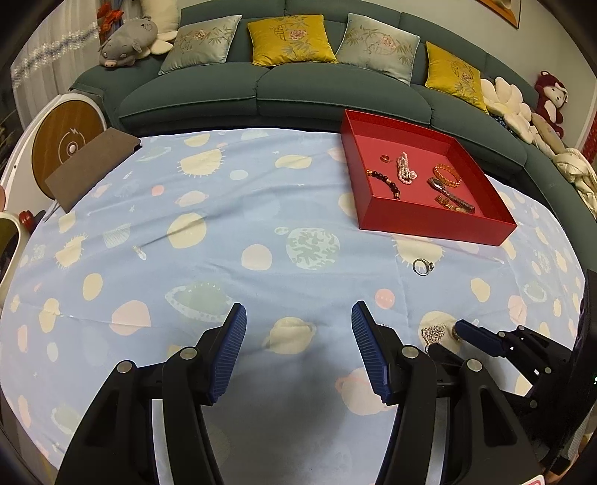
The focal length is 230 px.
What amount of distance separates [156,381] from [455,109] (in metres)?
1.211

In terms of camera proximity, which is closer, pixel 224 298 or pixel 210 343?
pixel 210 343

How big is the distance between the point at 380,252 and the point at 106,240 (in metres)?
0.318

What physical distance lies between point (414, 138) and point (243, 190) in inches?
13.19

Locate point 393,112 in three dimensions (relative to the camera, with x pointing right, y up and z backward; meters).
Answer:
(0.356, 0.525, -0.711)

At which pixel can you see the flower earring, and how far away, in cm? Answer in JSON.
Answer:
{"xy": [433, 332], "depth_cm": 18.0}

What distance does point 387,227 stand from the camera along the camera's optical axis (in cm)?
23.9

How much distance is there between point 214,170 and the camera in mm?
291

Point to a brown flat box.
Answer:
(90, 167)

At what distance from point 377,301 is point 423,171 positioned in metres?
0.264

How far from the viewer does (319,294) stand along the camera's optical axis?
0.197m

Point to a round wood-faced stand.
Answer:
(67, 137)

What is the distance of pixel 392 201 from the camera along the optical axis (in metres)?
0.206

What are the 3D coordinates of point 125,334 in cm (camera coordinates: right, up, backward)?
(-15.8, -7.6, -15.5)

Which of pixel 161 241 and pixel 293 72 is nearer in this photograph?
pixel 161 241

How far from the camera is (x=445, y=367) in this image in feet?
0.226

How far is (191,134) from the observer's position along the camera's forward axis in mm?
351

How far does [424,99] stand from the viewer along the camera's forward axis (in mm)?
733

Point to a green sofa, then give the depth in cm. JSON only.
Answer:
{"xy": [299, 93], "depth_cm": 70.0}

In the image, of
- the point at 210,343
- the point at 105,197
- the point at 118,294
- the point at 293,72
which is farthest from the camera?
the point at 293,72

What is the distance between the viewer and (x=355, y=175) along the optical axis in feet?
0.877

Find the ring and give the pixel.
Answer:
(422, 266)
